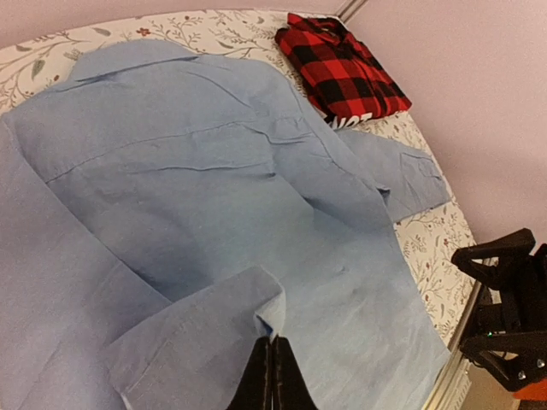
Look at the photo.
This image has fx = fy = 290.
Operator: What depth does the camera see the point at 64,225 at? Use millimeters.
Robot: 192 mm
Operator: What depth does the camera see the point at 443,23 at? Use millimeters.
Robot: 483 mm
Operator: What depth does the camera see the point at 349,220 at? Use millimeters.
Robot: 356 mm
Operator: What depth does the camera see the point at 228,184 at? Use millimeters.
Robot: 289 mm
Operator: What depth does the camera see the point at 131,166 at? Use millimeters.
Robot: 245 mm
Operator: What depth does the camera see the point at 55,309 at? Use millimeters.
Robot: 183 mm
